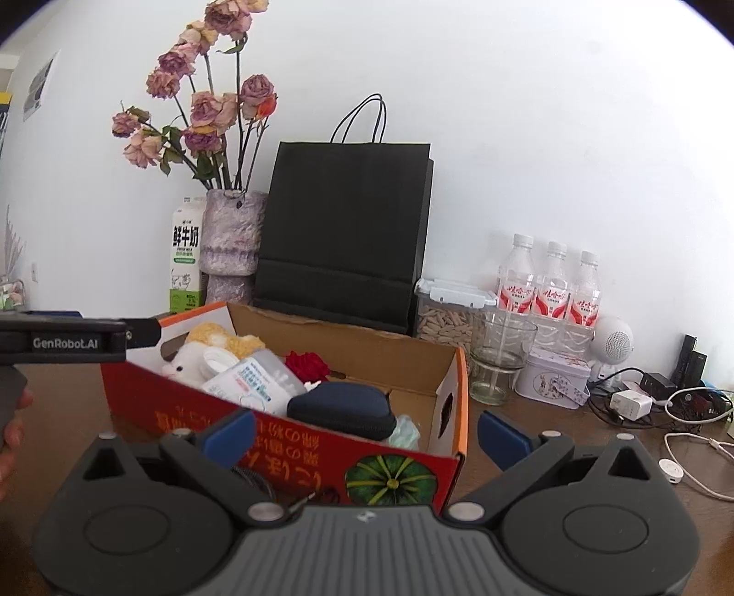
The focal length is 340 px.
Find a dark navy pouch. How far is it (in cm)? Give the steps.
Pixel: (350, 408)
Edges: (298, 395), (395, 418)
Apparent size = √((395 - 298)² + (418 - 395)²) = 100 px
Real size ≈ 6.5 cm
Distance = focal length × real size / apparent size = 340 × 6.5 / 100 = 22.1 cm
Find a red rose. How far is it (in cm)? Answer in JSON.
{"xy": [307, 367], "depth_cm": 37.1}
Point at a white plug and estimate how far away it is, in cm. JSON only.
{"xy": [631, 404], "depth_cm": 38.8}
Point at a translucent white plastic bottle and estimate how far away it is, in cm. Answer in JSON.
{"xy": [516, 288], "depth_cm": 48.5}
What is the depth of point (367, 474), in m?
0.201
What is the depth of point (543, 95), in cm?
44.0
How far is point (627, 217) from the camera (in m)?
0.453
